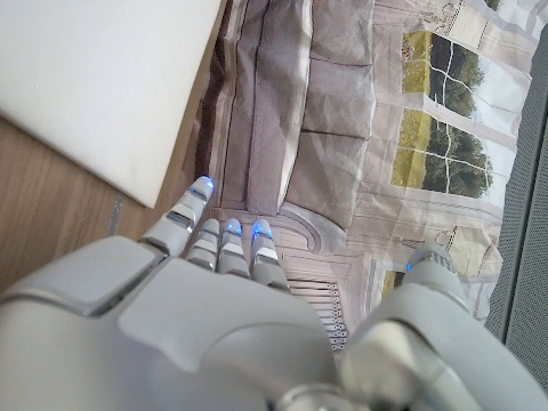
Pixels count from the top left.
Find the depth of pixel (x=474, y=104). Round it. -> 65 centimetres
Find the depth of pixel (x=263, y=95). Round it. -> 57 centimetres
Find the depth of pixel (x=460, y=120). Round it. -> 62 centimetres
